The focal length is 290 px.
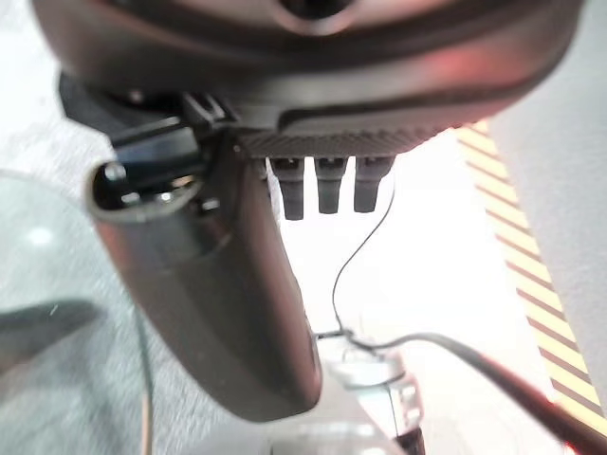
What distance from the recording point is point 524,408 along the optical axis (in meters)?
0.057

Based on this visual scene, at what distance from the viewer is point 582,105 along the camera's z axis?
53.9 cm

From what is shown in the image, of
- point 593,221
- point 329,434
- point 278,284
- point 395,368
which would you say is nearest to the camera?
point 278,284

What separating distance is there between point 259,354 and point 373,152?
0.060 metres

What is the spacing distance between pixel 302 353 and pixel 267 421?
24mm

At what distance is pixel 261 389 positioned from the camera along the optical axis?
0.069 m

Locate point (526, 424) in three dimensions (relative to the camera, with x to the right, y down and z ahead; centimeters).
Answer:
(34.3, 28.9, 43.4)

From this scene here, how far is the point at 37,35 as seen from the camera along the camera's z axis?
78.1 cm

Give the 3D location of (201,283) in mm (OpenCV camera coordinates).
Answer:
(-18, 8, 50)

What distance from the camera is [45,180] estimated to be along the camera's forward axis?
2.083 ft

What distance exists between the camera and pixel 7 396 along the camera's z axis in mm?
498

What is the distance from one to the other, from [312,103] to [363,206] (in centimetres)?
11.2

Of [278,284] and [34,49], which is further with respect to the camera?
[34,49]

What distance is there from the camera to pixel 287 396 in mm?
74

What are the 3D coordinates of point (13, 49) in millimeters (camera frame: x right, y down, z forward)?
(-811, -522, 781)

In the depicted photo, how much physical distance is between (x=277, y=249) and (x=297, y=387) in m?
0.038

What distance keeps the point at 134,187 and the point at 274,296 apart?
34 mm

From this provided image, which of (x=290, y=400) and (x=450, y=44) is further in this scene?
(x=290, y=400)

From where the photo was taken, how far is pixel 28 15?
0.815 metres

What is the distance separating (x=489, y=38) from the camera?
39 mm

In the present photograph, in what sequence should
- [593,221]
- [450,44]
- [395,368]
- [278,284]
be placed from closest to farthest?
[450,44]
[278,284]
[395,368]
[593,221]

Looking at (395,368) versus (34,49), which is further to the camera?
(34,49)

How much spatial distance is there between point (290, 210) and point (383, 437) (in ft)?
0.582
